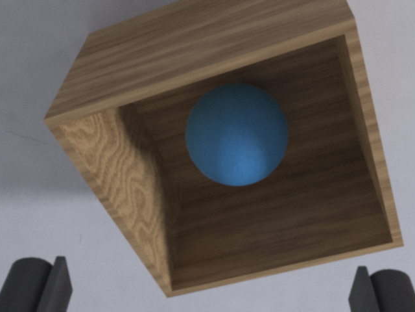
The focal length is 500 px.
Question: Is it the case that the bin at pixel (159,170) is closer to the camera than the ball at pixel (236,134)?
Answer: No

Question: What depth does the camera see point (145,207) at? Measure in centimeters.
Answer: 19.5 centimeters or so.

Question: How much distance separates the camera from point (89,287)? Measure in centimeters.
Answer: 29.4 centimeters or so.

Question: How far back from the lens is point (114,6)? Measure in centimeters.
Answer: The camera is 19.0 centimeters from point (114,6).

Question: What's the straight distance from the ball at pixel (236,134) over to the bin at pixel (159,170)? Measure in centimeters.
Answer: Estimated: 5.6 centimeters.

Question: Is point (4,60) nearer to the camera than point (126,67), or the other way round?
Answer: I'd say point (126,67).

